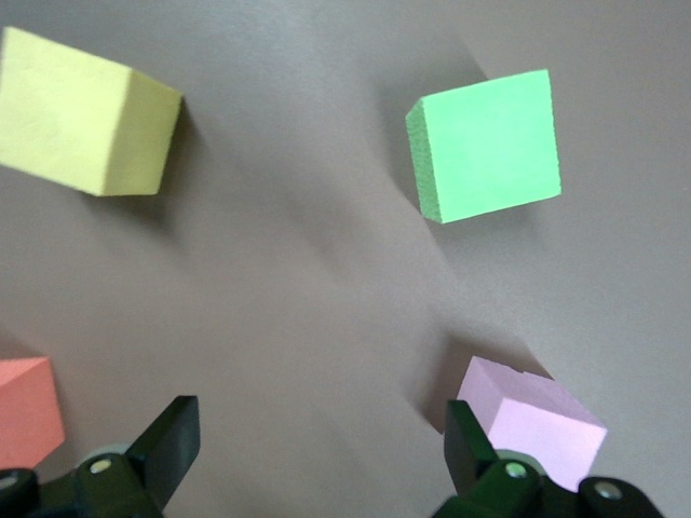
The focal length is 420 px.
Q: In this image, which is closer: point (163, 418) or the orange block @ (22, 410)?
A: point (163, 418)
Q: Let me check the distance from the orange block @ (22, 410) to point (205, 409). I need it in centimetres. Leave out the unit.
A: 10.9
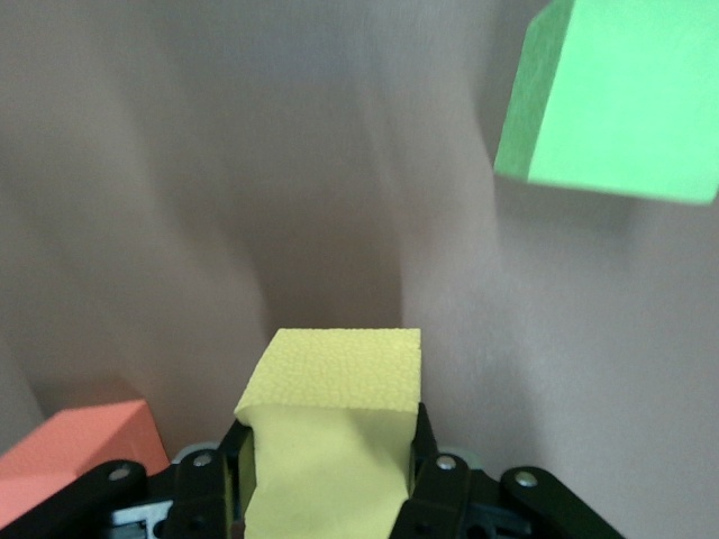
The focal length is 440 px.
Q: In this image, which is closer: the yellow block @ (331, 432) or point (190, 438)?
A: yellow block @ (331, 432)
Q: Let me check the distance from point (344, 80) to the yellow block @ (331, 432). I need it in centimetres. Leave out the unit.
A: 15.1
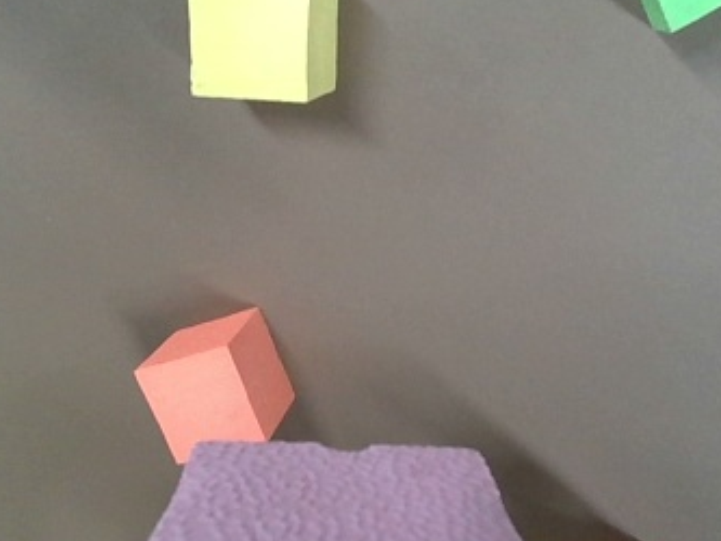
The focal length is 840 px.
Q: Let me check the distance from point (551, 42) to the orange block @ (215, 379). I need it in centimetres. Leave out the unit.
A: 25.3
